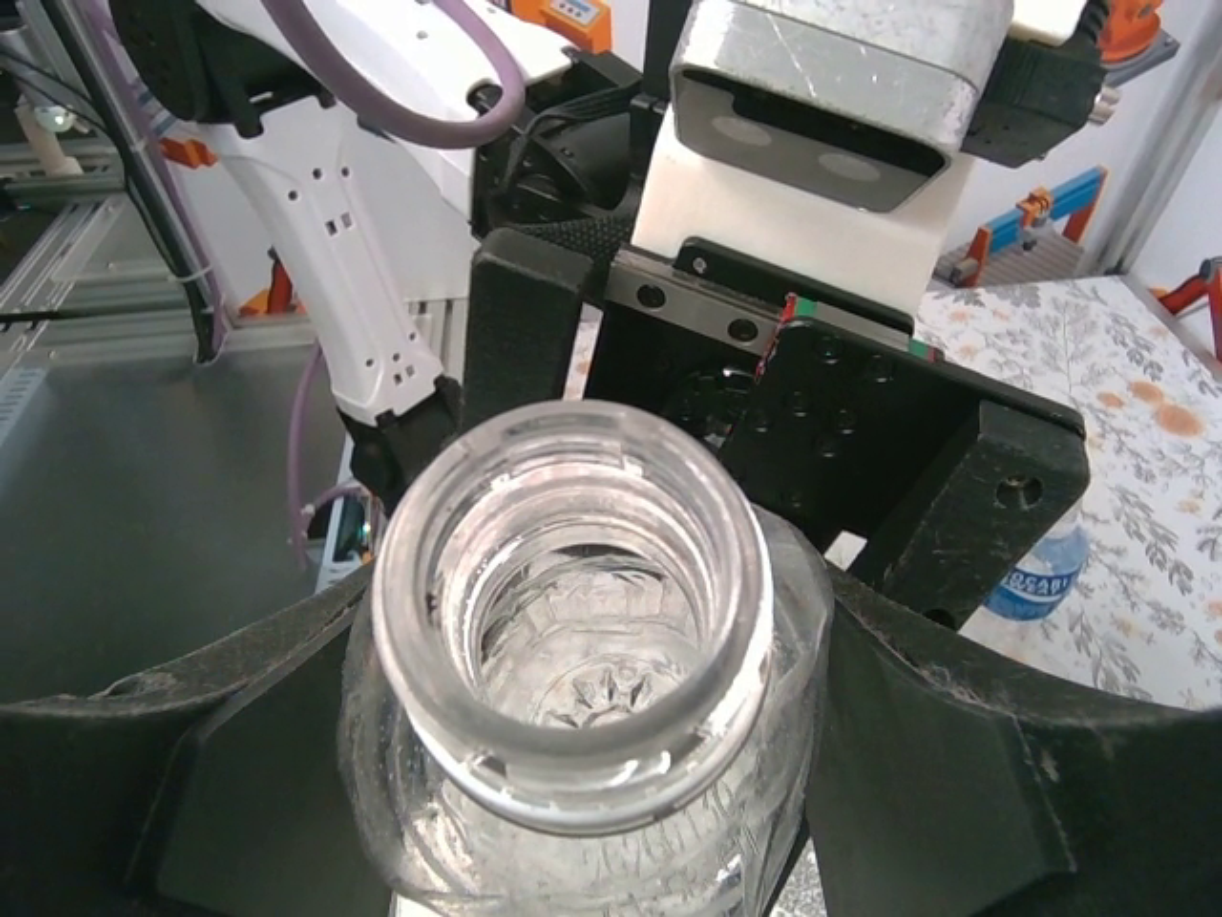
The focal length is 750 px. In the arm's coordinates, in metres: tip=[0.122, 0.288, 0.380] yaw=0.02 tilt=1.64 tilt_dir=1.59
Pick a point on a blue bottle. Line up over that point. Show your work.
Blue bottle: at (1045, 574)
Spot straight below the gripper: below the image
Error right in the image ≈ 0.249 m
Error up in the image ≈ 0.165 m
Image right, in the arm's axes = (cos(yaw), sin(yaw)) = (cos(0.02), sin(0.02)) = (1.000, 0.020)
Image up, in the arm's axes = (-sin(yaw), cos(yaw)) = (-0.020, 1.000)
Move = error right × image right + error up × image up = 0.249 × (1.000, 0.020) + 0.165 × (-0.020, 1.000) = (0.246, 0.170) m
Target = tip + move = (0.122, 0.288) + (0.246, 0.170) = (0.368, 0.458) m
Distance to move = √(0.246² + 0.170²) = 0.299 m
Already lined up (within 0.02 m)? 0.299 ≥ 0.02, so no
